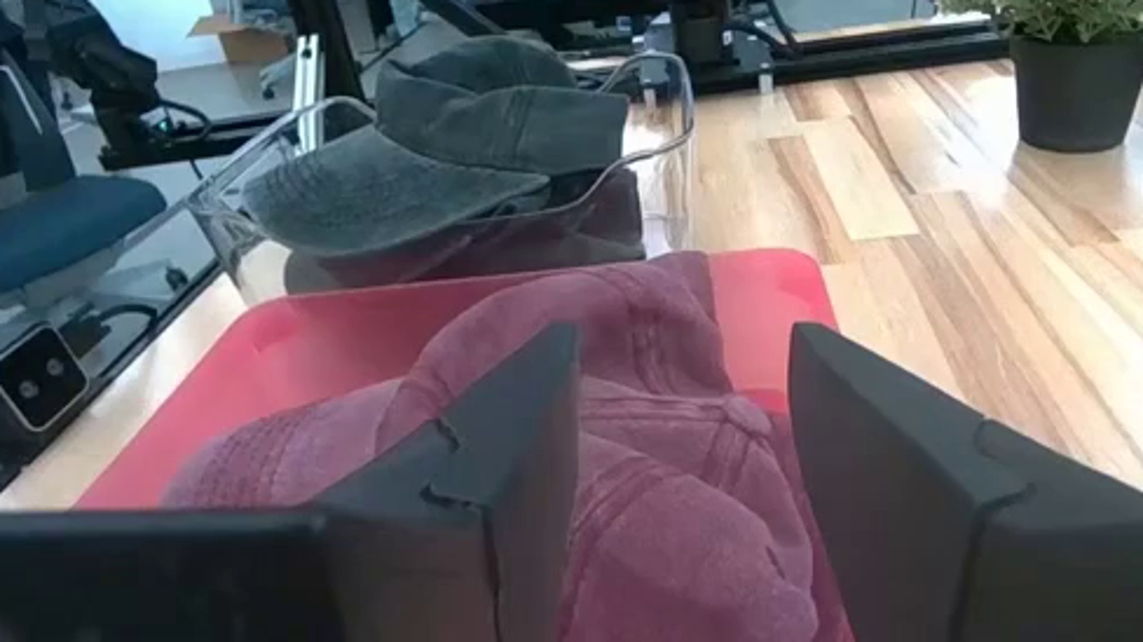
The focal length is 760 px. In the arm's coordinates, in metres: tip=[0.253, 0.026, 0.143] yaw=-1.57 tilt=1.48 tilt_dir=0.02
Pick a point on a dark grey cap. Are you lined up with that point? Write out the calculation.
Dark grey cap: at (514, 113)
Spot straight below the gripper: below the picture
Error right in the picture ~ -0.068 m
Error up in the picture ~ 0.253 m
Picture right, in the arm's axes = (cos(yaw), sin(yaw)) = (cos(-1.57), sin(-1.57)) = (0.001, -1.000)
Picture up, in the arm's axes = (-sin(yaw), cos(yaw)) = (1.000, 0.001)
Move = error right * picture right + error up * picture up = -0.068 * (0.001, -1.000) + 0.253 * (1.000, 0.001) = (0.253, 0.068) m
New position = tip + move = (0.253, 0.026) + (0.253, 0.068) = (0.506, 0.094) m
Distance to move = sqrt(0.253**2 + 0.068**2) = 0.262 m
Lined up (within 0.02 m)? 0.262 >= 0.02, so no
